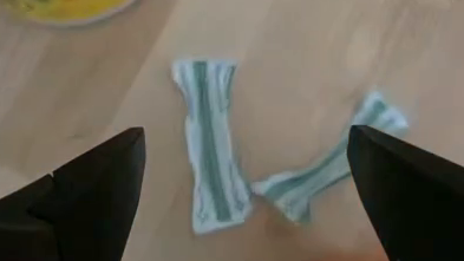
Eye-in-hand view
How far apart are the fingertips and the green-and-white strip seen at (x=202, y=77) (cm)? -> 9.4 centimetres.
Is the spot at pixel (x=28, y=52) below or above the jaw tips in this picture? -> Above.
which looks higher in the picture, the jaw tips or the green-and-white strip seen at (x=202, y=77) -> The green-and-white strip seen at (x=202, y=77).
